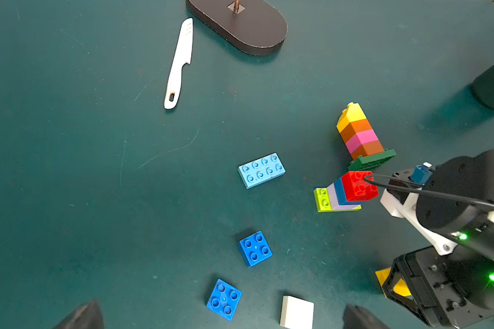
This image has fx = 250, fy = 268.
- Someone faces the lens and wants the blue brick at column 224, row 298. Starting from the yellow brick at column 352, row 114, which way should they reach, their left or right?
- right
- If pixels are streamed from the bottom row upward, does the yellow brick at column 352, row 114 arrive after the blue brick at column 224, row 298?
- yes
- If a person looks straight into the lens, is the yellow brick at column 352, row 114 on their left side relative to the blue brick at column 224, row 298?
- yes
